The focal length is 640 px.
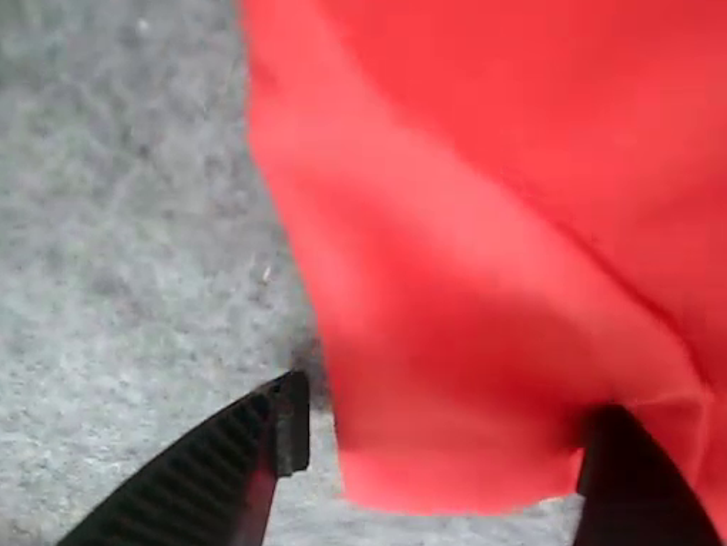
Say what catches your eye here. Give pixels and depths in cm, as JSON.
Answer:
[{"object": "red cloth", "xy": [483, 275], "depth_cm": 9.8}]

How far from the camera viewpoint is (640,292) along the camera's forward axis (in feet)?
0.316

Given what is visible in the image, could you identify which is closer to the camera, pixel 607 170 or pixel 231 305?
pixel 607 170

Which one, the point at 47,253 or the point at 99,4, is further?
the point at 47,253

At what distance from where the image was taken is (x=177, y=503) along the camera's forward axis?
0.091m

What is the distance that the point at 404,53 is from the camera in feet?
0.256

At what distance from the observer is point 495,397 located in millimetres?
113

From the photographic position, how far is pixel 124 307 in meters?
0.110

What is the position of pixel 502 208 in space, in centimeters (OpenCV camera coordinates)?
(1.9, -0.9, 9.0)

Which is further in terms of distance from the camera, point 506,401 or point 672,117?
point 506,401

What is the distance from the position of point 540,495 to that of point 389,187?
0.243 ft

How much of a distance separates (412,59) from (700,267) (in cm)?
5.0

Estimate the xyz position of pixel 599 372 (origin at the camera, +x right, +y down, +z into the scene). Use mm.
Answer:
(39, 17, 107)

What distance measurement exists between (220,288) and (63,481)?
3.19 inches

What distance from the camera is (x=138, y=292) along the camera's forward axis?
107 mm

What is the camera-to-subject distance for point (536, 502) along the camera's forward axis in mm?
129

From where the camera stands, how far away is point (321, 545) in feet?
0.511
